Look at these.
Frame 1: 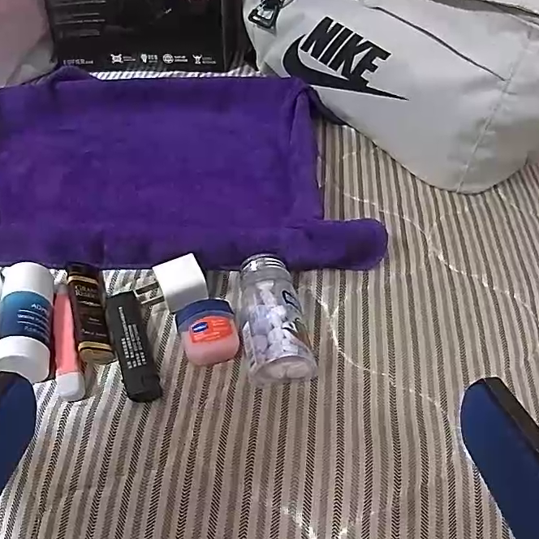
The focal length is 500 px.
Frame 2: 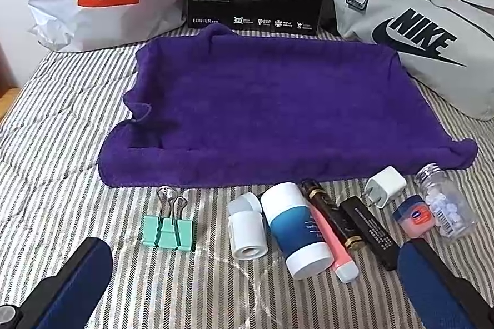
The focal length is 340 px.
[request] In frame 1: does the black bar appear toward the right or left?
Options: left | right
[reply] left
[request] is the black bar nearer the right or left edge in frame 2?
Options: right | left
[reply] right
